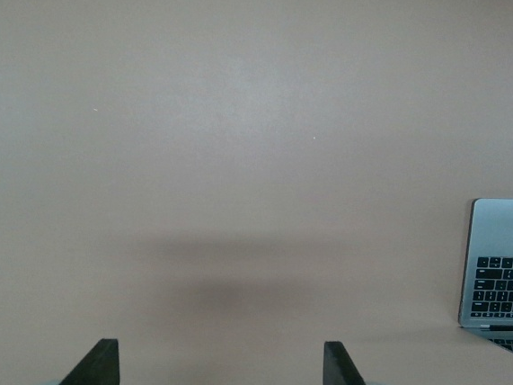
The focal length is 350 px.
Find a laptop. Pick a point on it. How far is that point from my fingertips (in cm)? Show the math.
Where the fingertips would meet: at (222, 348), depth ≈ 16.4 cm
Laptop: at (494, 307), depth ≈ 55.2 cm
Ahead = object depth - fingertip depth = 55.2 - 16.4 = 38.8 cm
Right of the fingertips ≈ 41.1 cm
Down from the fingertips ≈ 8.3 cm
Total distance = sqrt(ahead^2 + right^2 + down^2) = sqrt(38.8^2 + 41.1^2 + 8.3^2) = 57.1 cm
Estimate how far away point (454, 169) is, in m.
0.53
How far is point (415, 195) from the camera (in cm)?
53.2
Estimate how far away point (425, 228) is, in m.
0.54
